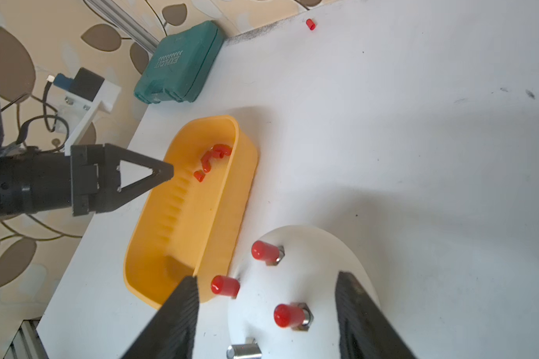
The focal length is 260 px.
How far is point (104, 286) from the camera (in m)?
0.501
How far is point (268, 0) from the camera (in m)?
0.537
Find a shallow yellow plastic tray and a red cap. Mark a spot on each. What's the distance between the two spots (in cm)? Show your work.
Shallow yellow plastic tray: pixel (182, 243), depth: about 42.3 cm
Red cap: pixel (224, 285), depth: about 19.0 cm
Offset in the image plane: about 11.5 cm
Depth offset = 42.3 - 19.0 = 23.3 cm
Distance = sqrt(offset in the image plane^2 + depth offset^2) = sqrt(11.5^2 + 23.3^2) = 26.0 cm
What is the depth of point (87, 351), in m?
0.450
